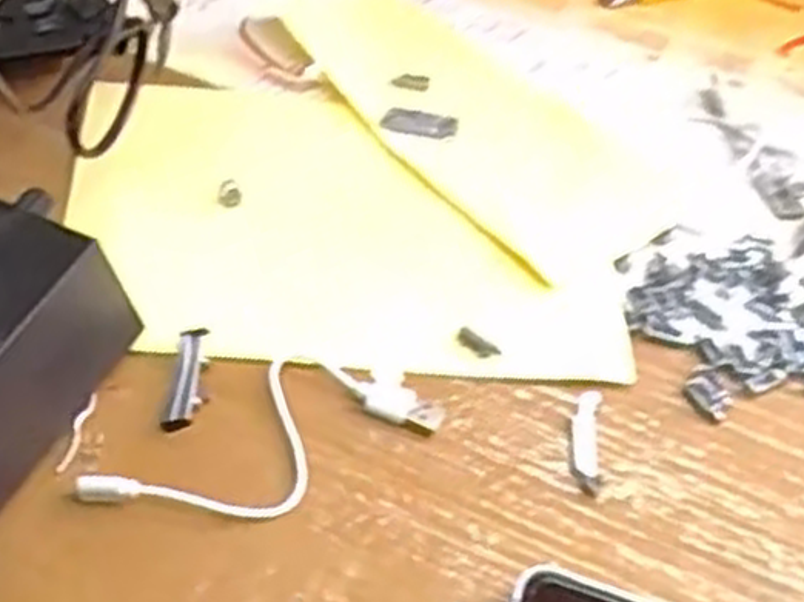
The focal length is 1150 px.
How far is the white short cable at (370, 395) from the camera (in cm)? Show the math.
Endpoints: (72, 493), (440, 411)
True size ≈ 12.5 cm
Apparent size = √((440 − 72)² + (493 − 411)²) = 377 px
Distance = focal length × true size ÷ apparent size = 1150 × 12.5 ÷ 377 = 38.1 cm
